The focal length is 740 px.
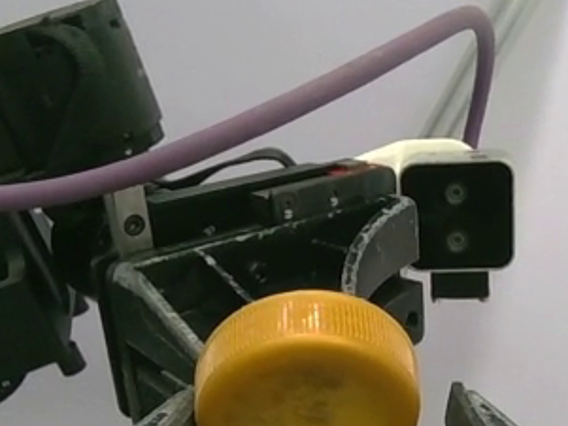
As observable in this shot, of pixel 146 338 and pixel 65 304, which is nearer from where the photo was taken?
pixel 146 338

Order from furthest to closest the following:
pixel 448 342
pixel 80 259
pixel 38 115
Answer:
pixel 448 342, pixel 80 259, pixel 38 115

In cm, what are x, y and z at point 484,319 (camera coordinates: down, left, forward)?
(11.4, -21.4, 77.2)

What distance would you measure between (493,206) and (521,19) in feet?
2.15

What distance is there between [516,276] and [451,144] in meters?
0.52

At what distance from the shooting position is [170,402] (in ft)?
0.44

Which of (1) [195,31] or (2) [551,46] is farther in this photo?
(2) [551,46]

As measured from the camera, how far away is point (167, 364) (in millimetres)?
178

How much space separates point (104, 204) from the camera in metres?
0.20

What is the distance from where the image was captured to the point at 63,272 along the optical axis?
0.926ft

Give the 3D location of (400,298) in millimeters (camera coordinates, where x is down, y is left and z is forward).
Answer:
(28, -38, 236)

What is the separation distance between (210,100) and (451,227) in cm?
50.4

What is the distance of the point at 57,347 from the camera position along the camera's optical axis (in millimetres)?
274

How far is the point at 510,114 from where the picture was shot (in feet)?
2.71

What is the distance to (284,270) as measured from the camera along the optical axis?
21.3 cm

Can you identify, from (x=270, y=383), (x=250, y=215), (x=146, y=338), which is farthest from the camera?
(x=250, y=215)

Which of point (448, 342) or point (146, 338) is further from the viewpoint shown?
point (448, 342)

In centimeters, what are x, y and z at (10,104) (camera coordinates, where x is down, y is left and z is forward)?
(-3.5, 8.9, 25.6)

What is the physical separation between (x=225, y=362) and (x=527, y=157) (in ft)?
2.40

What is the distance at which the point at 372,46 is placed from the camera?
798mm

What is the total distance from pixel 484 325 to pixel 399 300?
0.57 m

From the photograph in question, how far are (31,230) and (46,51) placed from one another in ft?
0.20

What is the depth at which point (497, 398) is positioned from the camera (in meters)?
0.73
